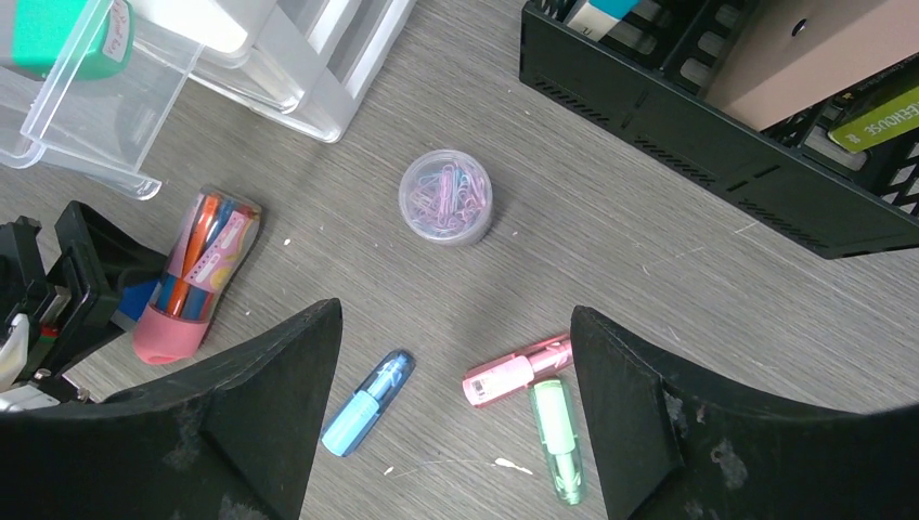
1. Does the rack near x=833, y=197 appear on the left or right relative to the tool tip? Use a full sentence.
The lateral correction needed for the rack near x=833, y=197 is to the right.
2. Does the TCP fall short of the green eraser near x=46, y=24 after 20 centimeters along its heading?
no
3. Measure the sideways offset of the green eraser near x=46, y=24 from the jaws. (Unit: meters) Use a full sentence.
The lateral shift required before the jaws line up with the green eraser near x=46, y=24 is 0.18 meters to the left.
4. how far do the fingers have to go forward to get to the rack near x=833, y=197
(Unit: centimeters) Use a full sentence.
Ignoring sideways offset, the rack near x=833, y=197 is ahead of the fingertips along the gripper's axis by 11 centimeters.
